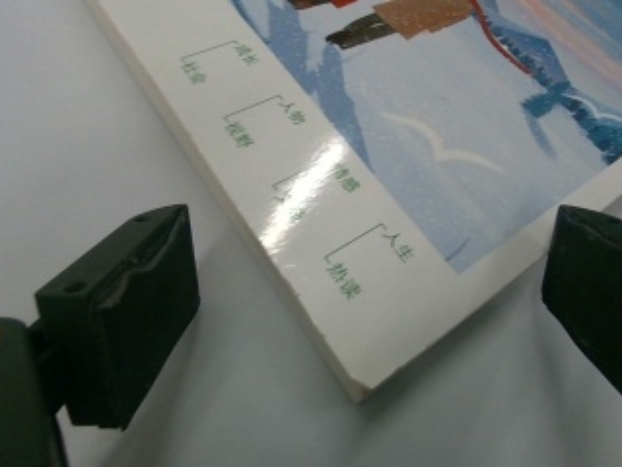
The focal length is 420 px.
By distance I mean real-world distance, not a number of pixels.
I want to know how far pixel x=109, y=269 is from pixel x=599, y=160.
About 5 inches, straight-line.

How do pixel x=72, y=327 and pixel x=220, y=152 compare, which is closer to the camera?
Pixel x=72, y=327.

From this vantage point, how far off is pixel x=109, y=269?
Maybe 3 inches.

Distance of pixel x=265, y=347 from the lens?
About 4 inches.

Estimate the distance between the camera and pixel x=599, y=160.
Somewhere near 4 inches.

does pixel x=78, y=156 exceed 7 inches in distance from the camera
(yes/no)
no

